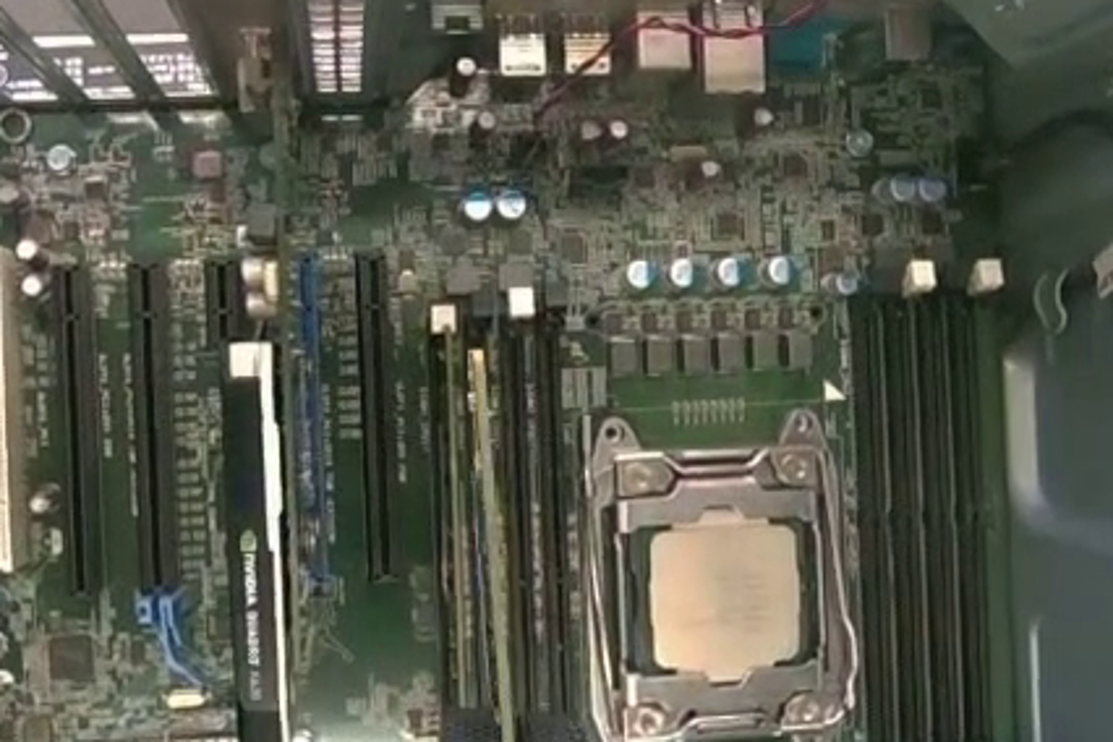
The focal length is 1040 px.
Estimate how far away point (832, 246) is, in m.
0.302
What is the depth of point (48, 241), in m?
0.282
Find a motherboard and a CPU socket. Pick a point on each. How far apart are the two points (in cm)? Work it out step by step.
Motherboard: pixel (142, 351), depth ≈ 28.0 cm
CPU socket: pixel (722, 638), depth ≈ 29.2 cm
Difference in the image plane ≈ 17.9 cm
Depth difference = 29.2 − 28.0 = 1.2 cm
Straight-line distance = √(difference in the image plane² + depth difference²) = √(17.9² + 1.2²) = 17.9 cm
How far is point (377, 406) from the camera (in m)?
0.289
